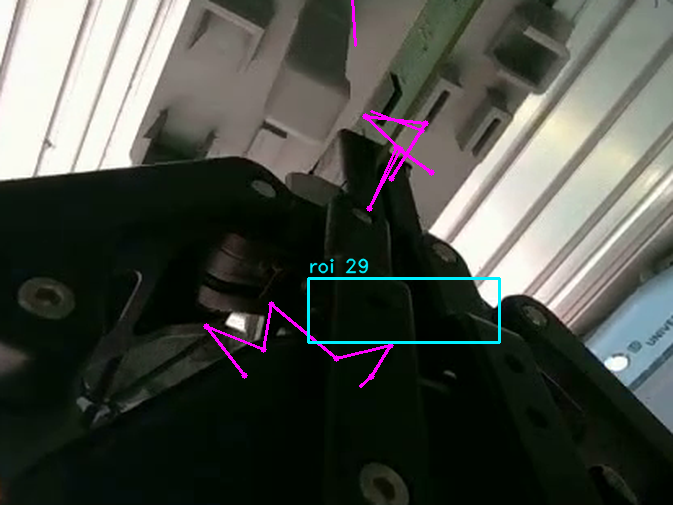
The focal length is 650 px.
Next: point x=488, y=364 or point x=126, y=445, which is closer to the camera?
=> That's point x=126, y=445.
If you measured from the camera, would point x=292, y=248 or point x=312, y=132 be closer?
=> Point x=292, y=248 sits closer.
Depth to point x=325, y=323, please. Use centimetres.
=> Approximately 9.1 cm.
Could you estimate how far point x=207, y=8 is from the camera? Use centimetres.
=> The camera is 33.6 cm from point x=207, y=8.
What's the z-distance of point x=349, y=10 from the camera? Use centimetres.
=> Maybe 37.1 cm.
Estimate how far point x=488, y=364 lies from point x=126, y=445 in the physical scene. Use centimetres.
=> About 5.2 cm, straight-line.
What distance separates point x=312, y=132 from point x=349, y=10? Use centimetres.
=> Somewhere around 14.0 cm.
